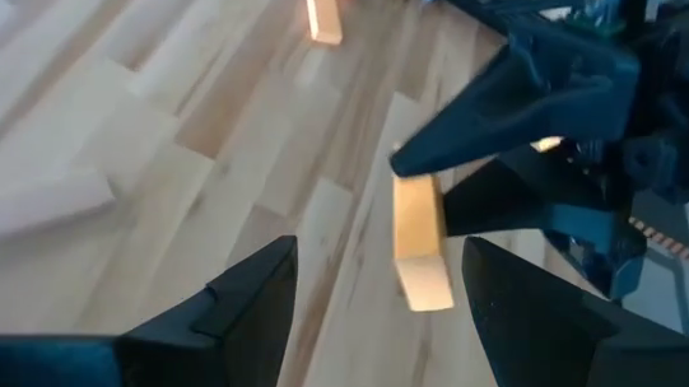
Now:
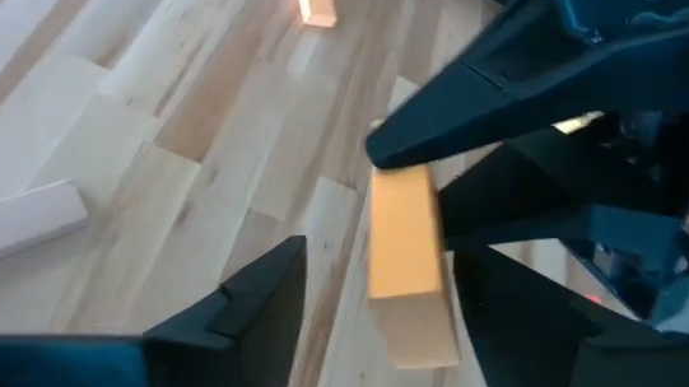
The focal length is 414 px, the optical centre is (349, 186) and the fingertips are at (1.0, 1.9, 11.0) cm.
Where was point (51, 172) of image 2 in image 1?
[83, 160]
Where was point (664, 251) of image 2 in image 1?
[609, 238]
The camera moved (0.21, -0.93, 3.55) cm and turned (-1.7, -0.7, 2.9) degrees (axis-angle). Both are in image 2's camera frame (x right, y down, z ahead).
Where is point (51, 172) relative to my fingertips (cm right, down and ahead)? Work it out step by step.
Match in image 1: (83, 160)
Lens distortion: small
With the camera's turn undone = (83, 160) rotated by (1.7, 0.7, -2.9) degrees = (88, 161)
Shift in x = 88 - 51 = 37 px
Pixels from centre = 88 - 349 = -261 px
Depth = (focal length × move right - pixels from centre × move ahead) / shift = (414 × 0.21 - (-261) × 3.55) / 37 = (86.94 - (-926.55)) / 37 = 1013.49 / 37 = 27.4 cm
Right of the camera ≈ -20.0 cm
Down from the camera ≈ -0.9 cm
Offset = (right, down, depth) - fingertips = (-20.0, -0.9, 27.4) - (1.0, 1.9, 11.0) = (-21.0, -2.8, 16.4) cm
Would the fingertips close on that exact spot? no
